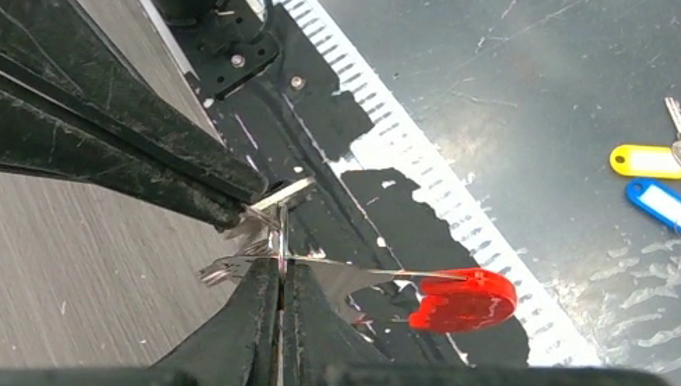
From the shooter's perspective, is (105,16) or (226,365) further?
(105,16)

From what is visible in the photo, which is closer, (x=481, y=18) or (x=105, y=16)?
(x=481, y=18)

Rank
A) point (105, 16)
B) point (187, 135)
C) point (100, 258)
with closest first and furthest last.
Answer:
1. point (187, 135)
2. point (100, 258)
3. point (105, 16)

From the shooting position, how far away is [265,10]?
504 mm

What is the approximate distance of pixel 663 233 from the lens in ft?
1.305

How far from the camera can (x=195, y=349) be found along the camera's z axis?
0.089m

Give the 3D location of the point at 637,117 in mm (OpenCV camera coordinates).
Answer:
(200, -51, 425)

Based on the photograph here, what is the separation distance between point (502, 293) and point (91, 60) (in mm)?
125

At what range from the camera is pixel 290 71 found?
1.591 feet

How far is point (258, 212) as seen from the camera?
13.0 centimetres

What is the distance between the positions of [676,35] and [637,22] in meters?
0.027

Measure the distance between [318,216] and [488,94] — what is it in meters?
0.153

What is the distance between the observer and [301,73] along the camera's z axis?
484 millimetres

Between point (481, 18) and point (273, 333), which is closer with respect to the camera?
point (273, 333)

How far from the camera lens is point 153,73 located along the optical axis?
0.512m

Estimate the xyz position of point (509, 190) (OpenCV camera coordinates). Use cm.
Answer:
(11.4, -0.2, 42.4)

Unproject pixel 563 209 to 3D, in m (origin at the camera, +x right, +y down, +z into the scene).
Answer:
(0.147, 0.011, 0.414)

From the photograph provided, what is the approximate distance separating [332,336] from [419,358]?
0.319m

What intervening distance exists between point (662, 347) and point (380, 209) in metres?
0.193

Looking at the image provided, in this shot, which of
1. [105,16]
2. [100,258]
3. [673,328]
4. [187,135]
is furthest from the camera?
[105,16]

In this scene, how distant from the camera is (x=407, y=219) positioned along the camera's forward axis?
1.408ft

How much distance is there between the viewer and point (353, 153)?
0.453 m
